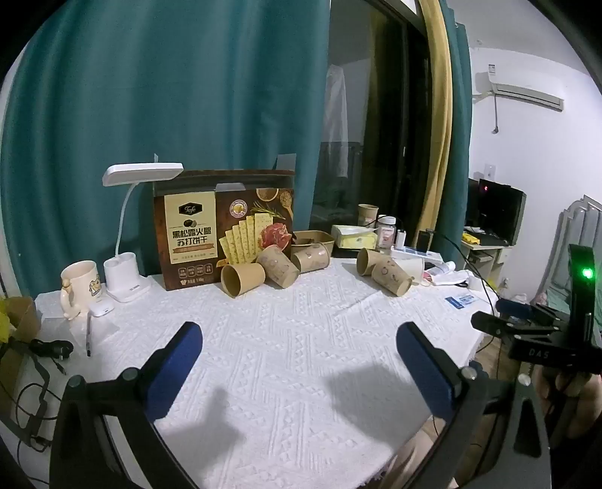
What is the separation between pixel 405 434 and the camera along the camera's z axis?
0.20 meters

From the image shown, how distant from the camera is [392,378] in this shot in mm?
297

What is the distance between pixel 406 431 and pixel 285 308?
12.71 inches

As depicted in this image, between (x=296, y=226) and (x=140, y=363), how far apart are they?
1.911 ft

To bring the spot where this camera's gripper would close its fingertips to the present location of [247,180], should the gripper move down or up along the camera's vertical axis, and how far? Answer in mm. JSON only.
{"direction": "up", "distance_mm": 202}

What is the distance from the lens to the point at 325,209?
1533 millimetres

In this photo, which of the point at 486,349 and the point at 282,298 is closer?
the point at 282,298

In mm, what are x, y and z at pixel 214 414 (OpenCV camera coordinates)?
(-103, 194, 224)

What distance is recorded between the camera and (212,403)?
23.9 centimetres

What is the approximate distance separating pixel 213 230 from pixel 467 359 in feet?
1.94

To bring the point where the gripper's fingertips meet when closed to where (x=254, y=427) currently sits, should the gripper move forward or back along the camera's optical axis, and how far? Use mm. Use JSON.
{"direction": "forward", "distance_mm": 87}

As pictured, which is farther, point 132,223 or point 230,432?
point 132,223

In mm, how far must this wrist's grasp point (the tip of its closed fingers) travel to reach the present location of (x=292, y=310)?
335

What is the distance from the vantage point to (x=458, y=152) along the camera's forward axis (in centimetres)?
90.6

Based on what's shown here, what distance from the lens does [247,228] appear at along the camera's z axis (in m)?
0.52

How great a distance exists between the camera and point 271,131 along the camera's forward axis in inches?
22.57

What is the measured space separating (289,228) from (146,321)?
400 mm

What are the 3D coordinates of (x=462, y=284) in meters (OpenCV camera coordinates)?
(0.495, 0.084, 0.564)

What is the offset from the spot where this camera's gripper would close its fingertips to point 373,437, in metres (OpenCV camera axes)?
(0.091, 0.184, 0.076)

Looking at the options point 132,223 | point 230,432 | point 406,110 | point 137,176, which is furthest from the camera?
point 406,110

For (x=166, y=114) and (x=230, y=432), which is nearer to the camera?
(x=230, y=432)

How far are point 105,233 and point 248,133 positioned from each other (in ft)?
1.52

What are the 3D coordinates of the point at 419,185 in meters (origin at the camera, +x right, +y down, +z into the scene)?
(0.659, -0.387, 1.094)

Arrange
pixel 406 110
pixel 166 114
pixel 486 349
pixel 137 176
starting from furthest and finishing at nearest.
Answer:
pixel 486 349 → pixel 406 110 → pixel 166 114 → pixel 137 176

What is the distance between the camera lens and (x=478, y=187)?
4.543ft

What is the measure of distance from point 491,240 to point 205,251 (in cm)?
169.4

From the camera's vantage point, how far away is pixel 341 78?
124.9cm
